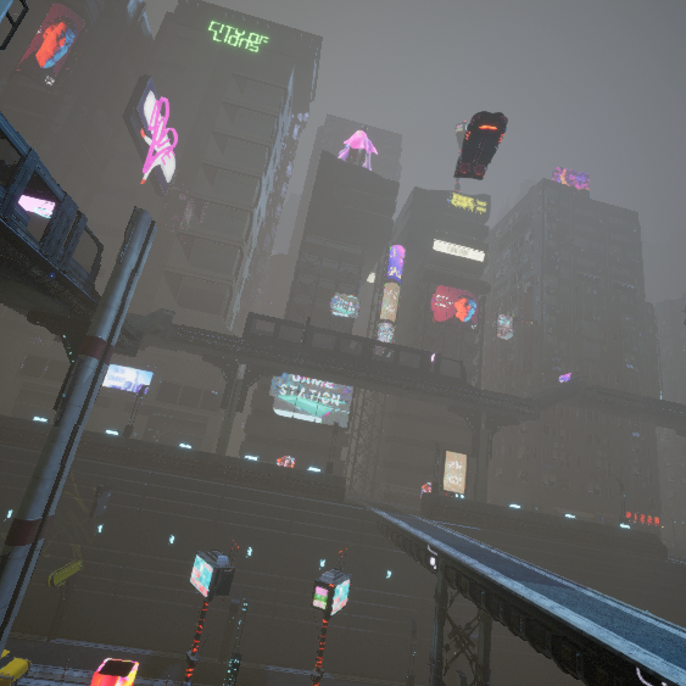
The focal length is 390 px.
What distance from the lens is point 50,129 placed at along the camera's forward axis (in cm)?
5408

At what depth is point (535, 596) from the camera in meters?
13.3

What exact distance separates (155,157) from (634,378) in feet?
227

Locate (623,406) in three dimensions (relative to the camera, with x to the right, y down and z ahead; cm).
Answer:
(2983, 669, 4229)

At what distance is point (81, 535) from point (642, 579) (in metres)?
48.7

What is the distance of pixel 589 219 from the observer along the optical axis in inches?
2444

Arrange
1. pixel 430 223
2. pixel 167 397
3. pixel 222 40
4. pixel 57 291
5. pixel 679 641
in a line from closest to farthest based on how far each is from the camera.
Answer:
pixel 679 641 < pixel 57 291 < pixel 167 397 < pixel 430 223 < pixel 222 40

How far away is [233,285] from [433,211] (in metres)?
31.1

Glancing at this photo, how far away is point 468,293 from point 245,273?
112ft

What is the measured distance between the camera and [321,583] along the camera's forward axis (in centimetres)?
2020

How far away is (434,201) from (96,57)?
56.1m

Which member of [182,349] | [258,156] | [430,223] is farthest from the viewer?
[258,156]

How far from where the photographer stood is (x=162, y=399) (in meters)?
47.5

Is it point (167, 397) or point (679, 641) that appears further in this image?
point (167, 397)

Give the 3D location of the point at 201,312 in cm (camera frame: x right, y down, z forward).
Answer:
(-1868, -408, 5101)

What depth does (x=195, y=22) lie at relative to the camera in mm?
63536

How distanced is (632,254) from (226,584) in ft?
234

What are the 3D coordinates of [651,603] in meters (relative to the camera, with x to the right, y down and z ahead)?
(27.95, 23.63, 36.30)

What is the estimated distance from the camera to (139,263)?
74.9 feet

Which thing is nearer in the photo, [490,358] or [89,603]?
[89,603]

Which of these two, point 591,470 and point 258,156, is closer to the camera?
point 591,470

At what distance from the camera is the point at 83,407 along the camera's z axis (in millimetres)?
20212

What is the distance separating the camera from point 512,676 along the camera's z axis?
107 ft
